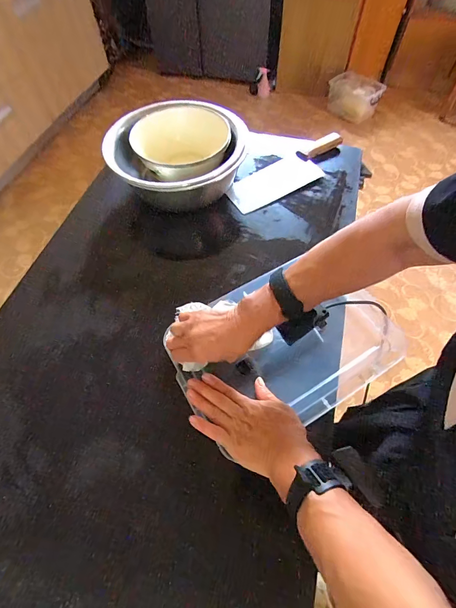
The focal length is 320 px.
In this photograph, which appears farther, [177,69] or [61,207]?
[177,69]

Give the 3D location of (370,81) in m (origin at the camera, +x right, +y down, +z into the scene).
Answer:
(0.903, -1.411, 2.018)

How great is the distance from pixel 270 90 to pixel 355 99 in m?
0.617

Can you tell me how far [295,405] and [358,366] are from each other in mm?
117

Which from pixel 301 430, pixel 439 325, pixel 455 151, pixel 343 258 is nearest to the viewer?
pixel 343 258

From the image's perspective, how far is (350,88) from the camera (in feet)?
6.635

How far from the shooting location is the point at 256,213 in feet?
2.186

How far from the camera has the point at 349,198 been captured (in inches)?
27.10

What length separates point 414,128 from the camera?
2.087m

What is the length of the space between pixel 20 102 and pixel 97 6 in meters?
0.818

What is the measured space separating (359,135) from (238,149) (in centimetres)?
180.7

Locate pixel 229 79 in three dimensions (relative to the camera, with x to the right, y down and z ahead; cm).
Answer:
(0.9, -155.4, 219.7)

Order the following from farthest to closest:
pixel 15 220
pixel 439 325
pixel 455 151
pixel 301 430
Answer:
pixel 455 151, pixel 15 220, pixel 439 325, pixel 301 430

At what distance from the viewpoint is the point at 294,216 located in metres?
0.654

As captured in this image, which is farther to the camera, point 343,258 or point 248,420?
point 248,420

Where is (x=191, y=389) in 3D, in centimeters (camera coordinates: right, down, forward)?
(-5.3, 12.4, 46.1)

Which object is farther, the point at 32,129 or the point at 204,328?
the point at 32,129

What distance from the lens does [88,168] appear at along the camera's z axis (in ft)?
5.915

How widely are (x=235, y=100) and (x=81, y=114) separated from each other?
104.0 cm

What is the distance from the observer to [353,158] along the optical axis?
751 mm

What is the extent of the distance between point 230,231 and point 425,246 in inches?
15.44

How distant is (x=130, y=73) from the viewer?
6.635 ft

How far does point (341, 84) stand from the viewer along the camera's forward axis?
2.023 metres
